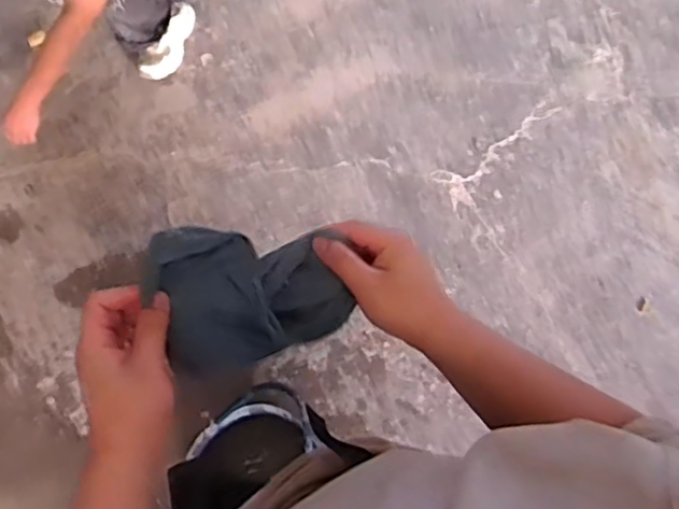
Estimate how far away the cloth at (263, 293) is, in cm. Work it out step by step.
Edges: (142, 303), (357, 303)
Physical size ≈ 17.6 cm
Size in pixels = 357 - 142 = 215 px
Focal length ≈ 670 px
Distance from the camera = focal length · physical size / size in pixels = 670 · 17.6 / 215 = 54.8 cm
